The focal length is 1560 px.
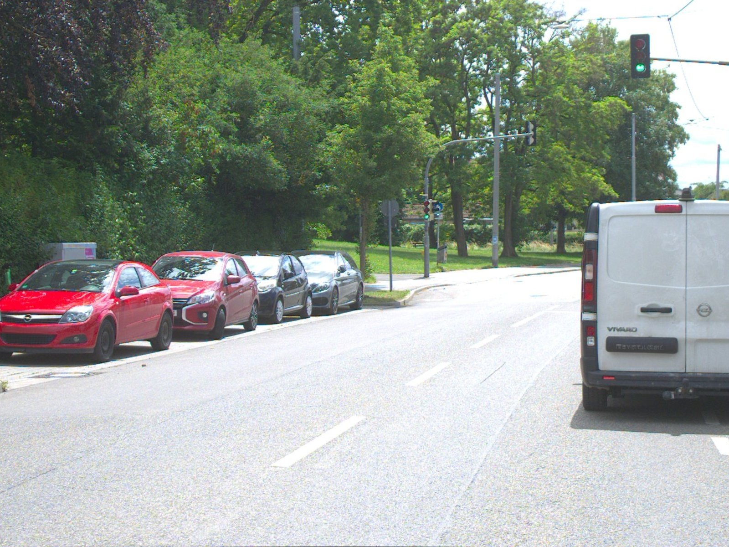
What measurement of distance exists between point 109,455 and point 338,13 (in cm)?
4151

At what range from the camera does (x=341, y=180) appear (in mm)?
46080

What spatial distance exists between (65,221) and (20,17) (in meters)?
4.68

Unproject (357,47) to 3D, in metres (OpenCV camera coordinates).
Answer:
(-0.24, -7.45, 51.73)

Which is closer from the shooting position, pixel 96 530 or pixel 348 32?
pixel 96 530

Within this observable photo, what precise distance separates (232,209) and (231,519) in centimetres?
3290

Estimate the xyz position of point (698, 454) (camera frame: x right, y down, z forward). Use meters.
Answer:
(2.51, 1.35, 11.78)

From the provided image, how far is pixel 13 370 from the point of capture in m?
20.4

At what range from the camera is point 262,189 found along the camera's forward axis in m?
43.3

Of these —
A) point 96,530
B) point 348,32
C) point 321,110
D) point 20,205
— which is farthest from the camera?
point 348,32

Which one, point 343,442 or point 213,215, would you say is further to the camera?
point 213,215

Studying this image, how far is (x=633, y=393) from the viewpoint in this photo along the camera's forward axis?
13494 millimetres

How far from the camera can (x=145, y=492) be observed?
9.59 metres

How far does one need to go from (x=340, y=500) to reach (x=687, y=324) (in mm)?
4985

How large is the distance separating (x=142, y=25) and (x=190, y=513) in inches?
1089

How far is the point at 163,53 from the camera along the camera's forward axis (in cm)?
3612

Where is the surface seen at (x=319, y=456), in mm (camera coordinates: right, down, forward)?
(-327, 1309, 11240)

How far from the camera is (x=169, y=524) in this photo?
28.0ft

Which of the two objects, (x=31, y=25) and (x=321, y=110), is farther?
(x=321, y=110)

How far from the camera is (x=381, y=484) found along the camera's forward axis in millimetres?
9979

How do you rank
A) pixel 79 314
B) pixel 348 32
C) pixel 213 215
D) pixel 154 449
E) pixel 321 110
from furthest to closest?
pixel 348 32 > pixel 321 110 > pixel 213 215 > pixel 79 314 > pixel 154 449

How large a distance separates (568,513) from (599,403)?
194 inches

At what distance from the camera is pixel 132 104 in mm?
35836
